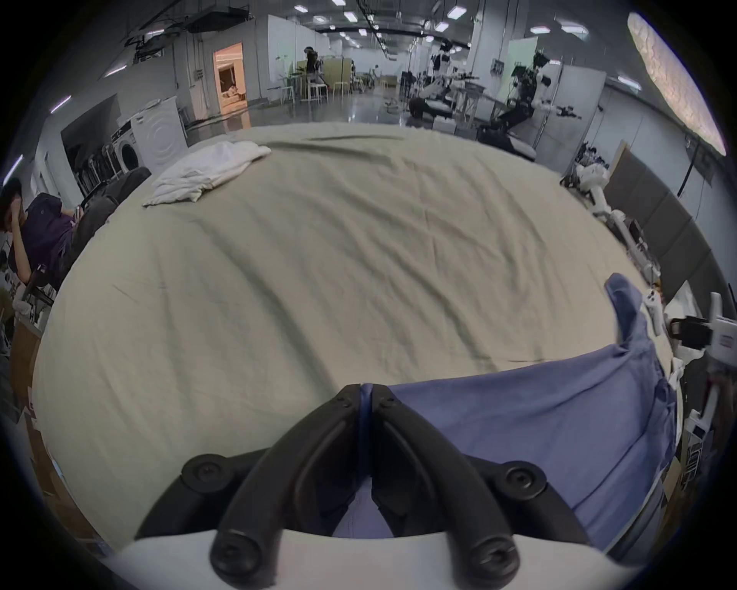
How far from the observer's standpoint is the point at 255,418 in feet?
0.427

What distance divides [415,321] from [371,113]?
3.982 m

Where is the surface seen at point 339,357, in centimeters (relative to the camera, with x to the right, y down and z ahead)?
(-2.3, 4.7, 16.3)

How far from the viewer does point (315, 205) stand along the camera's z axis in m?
0.266

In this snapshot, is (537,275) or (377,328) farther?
(537,275)

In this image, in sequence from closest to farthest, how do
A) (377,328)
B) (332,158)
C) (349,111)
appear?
(377,328), (332,158), (349,111)

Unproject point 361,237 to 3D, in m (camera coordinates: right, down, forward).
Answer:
(-0.008, -0.065, 0.236)

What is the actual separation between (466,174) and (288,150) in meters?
0.388

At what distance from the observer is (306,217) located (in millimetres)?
252

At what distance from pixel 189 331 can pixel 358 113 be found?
395.4 centimetres

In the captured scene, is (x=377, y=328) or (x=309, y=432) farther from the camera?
(x=377, y=328)

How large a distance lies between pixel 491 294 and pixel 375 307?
12.5cm

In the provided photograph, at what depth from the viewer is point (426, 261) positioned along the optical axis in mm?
223

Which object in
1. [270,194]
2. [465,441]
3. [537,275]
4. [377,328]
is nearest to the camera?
[465,441]

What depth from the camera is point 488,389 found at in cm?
14.4

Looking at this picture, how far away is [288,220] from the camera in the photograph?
24.8 centimetres

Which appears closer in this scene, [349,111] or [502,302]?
[502,302]

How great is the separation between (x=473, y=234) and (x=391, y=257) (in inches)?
5.03

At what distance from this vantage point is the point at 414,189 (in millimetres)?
309

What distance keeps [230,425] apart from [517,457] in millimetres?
228

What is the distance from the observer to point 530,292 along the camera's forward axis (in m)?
0.214

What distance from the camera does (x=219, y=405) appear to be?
0.428 ft

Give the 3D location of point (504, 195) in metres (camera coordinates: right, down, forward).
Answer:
(0.270, -0.198, 0.348)
